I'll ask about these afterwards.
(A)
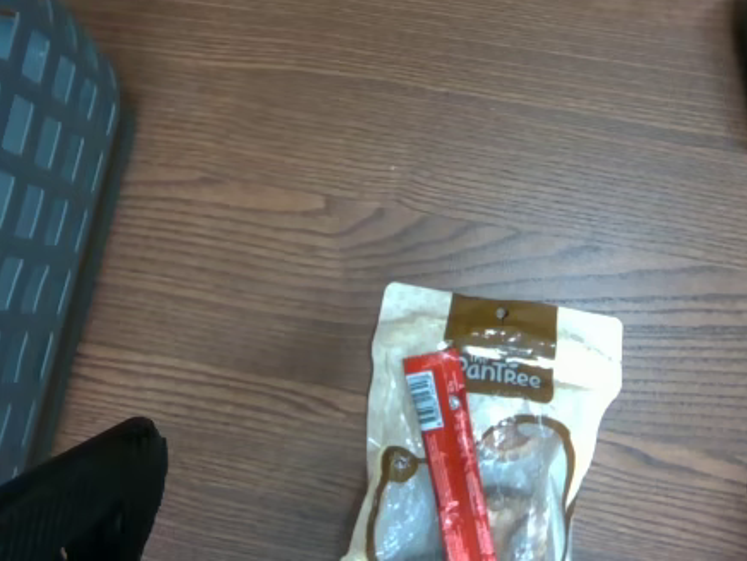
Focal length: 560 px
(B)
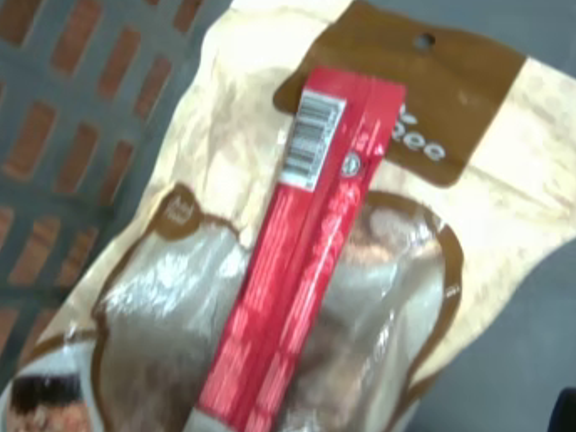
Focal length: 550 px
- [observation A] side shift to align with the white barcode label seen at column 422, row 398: 0.016 m left.
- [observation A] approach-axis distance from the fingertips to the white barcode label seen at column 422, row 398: 0.184 m.
